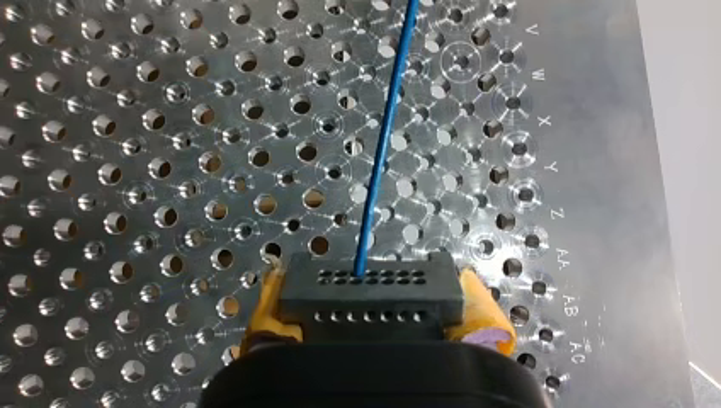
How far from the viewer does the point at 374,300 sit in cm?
11.7

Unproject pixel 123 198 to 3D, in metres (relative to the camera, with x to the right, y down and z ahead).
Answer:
(-0.097, -0.008, 0.209)

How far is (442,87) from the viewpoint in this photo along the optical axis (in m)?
0.22

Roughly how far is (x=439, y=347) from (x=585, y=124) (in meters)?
0.17

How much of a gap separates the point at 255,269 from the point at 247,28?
101 millimetres

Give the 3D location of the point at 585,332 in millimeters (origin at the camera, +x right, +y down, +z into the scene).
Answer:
(95, 49, 219)

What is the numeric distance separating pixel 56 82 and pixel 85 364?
11.5 cm

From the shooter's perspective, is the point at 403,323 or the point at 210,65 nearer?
the point at 403,323

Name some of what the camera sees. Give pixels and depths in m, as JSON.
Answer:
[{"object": "black connector", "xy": [371, 294], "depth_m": 0.119}]

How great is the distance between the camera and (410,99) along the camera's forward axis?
21.8 cm

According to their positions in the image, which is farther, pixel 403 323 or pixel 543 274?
pixel 543 274

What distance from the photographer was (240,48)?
0.21 metres

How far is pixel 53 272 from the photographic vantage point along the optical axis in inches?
8.12

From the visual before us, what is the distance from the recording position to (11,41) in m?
0.21

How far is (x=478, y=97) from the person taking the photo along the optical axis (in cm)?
22.0

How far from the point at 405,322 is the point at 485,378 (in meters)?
0.04

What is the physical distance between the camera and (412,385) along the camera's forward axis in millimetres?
80

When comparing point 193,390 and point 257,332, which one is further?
point 193,390
